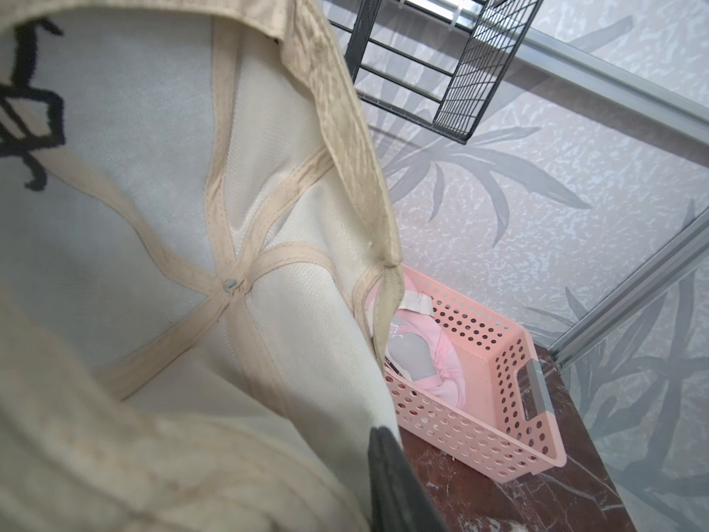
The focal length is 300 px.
Comparing how far the point at (33, 115) and the point at (458, 154) are from the camera, the nearer is the point at (33, 115).
Comparing how far the point at (492, 202) and the point at (327, 30) are from the camera, the nearer is the point at (327, 30).
Comparing how far the point at (514, 431) and the point at (428, 314) are from the camera, the nearer is the point at (514, 431).
The distance between the camera and the point at (394, 25) comes out to 41.5 cm.
Straight-line distance, the point at (492, 202) to the point at (394, 25): 29.9 cm.
The estimated distance from the point at (327, 30) to the point at (514, 431) is 45.2 cm.
